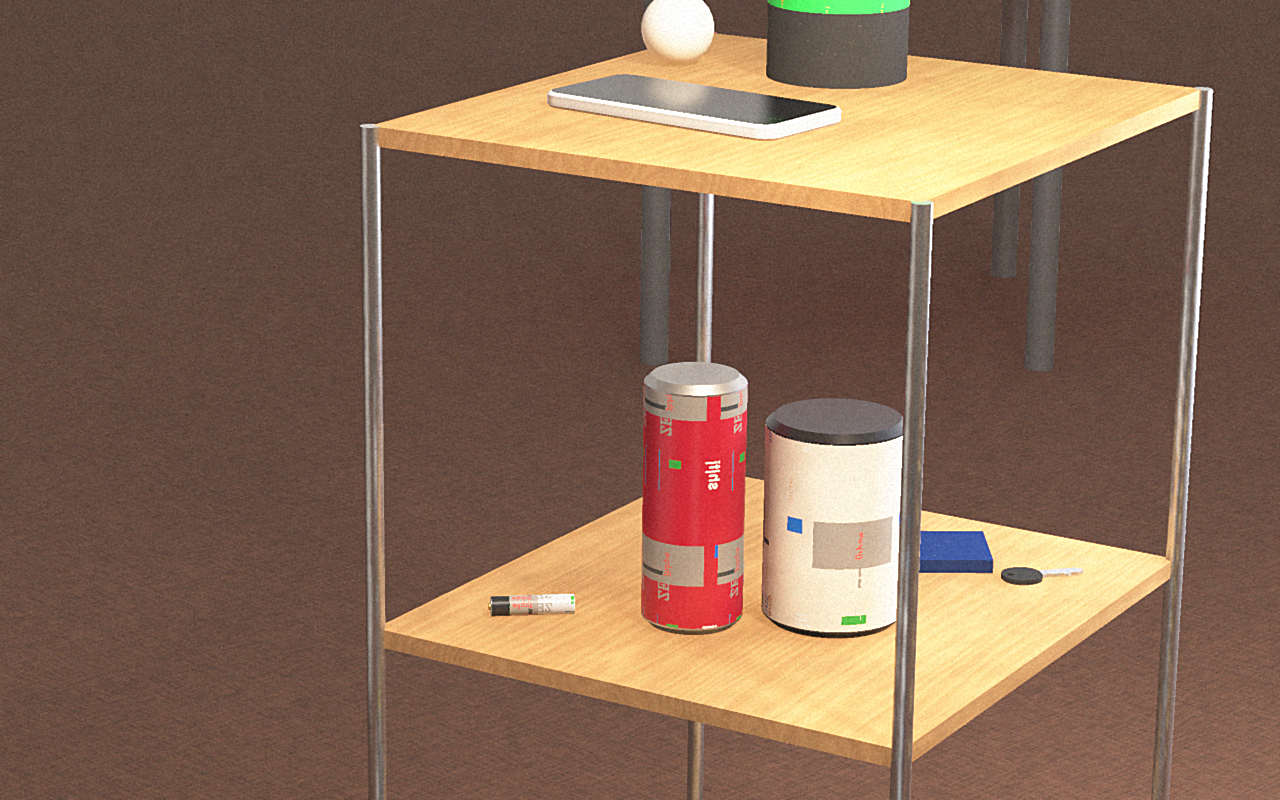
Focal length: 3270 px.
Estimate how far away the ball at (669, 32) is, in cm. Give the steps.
Real span ≈ 3.9 cm
Endpoints: (642, 32), (713, 32)
Span in pixels = 713 - 642 = 71 px
Distance from the camera = focal length * real span / span in pixels = 3270 * 3.9 / 71 = 179.6 cm
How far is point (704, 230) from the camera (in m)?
1.919
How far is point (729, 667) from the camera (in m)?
1.642
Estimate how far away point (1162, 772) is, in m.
1.844
